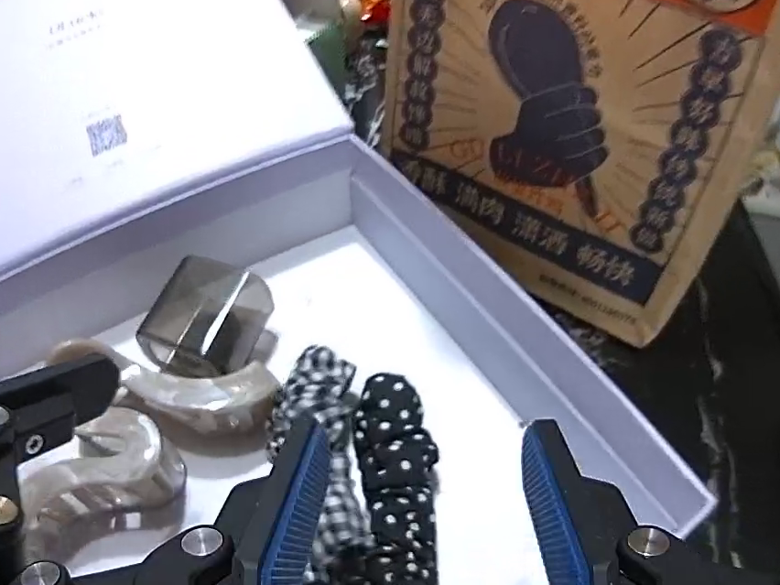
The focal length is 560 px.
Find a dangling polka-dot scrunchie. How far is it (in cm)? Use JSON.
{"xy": [393, 445], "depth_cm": 19.0}
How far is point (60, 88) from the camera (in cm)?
22.7
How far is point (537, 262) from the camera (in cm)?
25.4
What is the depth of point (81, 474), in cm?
15.8
